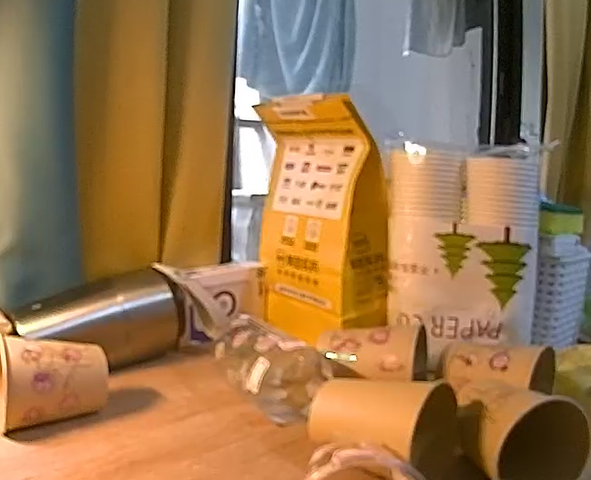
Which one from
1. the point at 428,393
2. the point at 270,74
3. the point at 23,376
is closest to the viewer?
the point at 428,393

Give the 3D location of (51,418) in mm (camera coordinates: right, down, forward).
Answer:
(-188, 128, 381)

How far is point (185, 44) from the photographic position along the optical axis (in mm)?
543

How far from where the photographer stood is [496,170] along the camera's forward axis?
49.1 cm

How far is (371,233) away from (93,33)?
33.1 cm

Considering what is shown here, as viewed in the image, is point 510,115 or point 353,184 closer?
point 353,184

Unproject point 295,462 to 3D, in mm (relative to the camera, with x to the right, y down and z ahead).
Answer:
(0, 148, 353)

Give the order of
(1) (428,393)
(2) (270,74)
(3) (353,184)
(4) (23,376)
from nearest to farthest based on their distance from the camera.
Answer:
(1) (428,393) < (4) (23,376) < (3) (353,184) < (2) (270,74)

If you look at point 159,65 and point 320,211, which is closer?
point 159,65

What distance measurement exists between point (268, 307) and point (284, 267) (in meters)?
0.061

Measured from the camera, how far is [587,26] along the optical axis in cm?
118.7

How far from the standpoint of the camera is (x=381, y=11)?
2.033 meters

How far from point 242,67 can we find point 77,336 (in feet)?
5.104

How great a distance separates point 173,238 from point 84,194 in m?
0.119

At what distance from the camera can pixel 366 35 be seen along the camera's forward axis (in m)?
1.745

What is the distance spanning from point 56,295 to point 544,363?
442mm

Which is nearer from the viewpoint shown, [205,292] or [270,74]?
[205,292]

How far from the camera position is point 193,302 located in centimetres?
55.2

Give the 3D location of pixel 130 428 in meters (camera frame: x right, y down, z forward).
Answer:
(-0.126, 0.139, 0.393)

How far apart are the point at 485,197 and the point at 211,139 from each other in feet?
0.944

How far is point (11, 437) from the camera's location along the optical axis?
36.1 centimetres

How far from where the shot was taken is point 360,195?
546mm

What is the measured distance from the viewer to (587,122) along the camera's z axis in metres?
1.204
